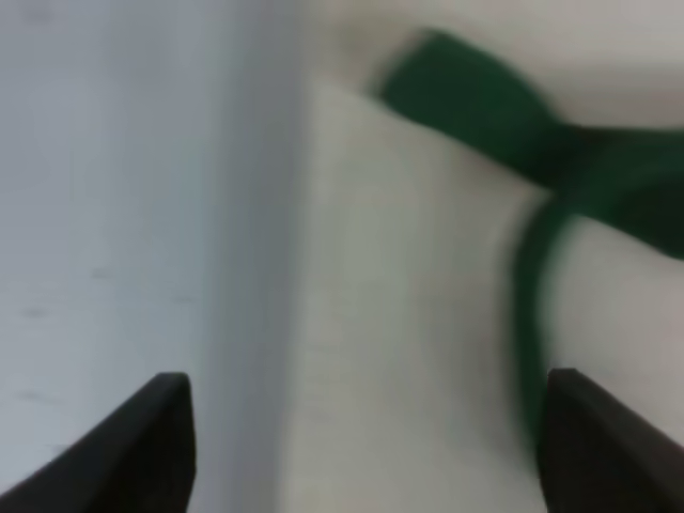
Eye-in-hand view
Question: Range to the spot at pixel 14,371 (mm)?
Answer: ~257 millimeters

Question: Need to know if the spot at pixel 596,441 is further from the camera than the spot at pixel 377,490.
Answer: No

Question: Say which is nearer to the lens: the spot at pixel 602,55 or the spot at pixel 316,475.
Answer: The spot at pixel 602,55

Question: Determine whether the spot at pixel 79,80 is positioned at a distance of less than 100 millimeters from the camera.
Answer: No

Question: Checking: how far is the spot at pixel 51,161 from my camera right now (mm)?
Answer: ~239 millimeters

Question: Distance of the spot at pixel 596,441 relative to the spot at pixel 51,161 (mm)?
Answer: ~212 millimeters

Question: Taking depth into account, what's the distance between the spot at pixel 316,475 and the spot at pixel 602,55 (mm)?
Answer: ~190 millimeters

